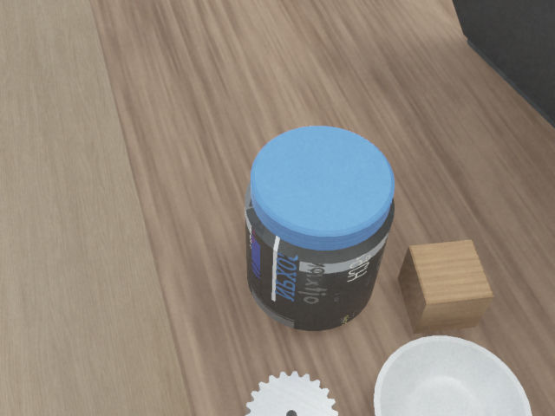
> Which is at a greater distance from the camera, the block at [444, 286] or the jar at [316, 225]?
The block.
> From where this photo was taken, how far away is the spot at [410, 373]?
Around 33 cm.
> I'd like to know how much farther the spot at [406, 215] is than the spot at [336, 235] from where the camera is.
Around 12 cm.
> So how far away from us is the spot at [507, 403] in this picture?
Around 32 cm.
